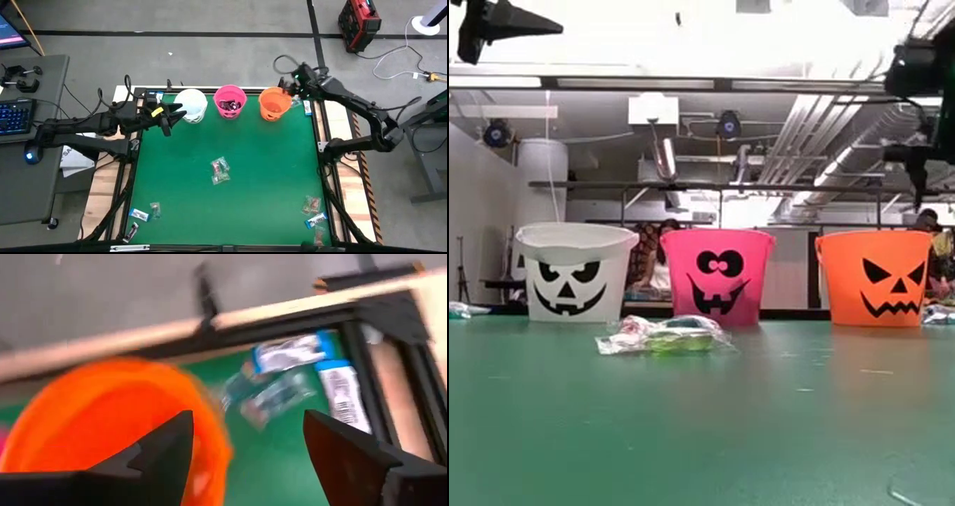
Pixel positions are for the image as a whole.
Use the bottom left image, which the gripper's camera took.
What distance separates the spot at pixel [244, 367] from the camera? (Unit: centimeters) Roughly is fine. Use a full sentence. In this image, the depth of the spot at pixel [244, 367] is roughly 27 cm.
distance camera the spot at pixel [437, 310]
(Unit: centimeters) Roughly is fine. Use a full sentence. In camera coordinates, the spot at pixel [437, 310] has a depth of 25 cm.
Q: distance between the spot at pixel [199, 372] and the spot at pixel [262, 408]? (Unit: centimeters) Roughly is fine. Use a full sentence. The 3D distance between the spot at pixel [199, 372] and the spot at pixel [262, 408] comes to 8 cm.
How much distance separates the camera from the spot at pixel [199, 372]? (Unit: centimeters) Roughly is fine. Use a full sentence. Measured from the camera, the spot at pixel [199, 372] is 28 cm away.
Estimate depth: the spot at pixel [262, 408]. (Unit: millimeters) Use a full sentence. The camera sees the spot at pixel [262, 408] at a depth of 260 mm.
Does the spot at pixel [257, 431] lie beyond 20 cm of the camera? Yep
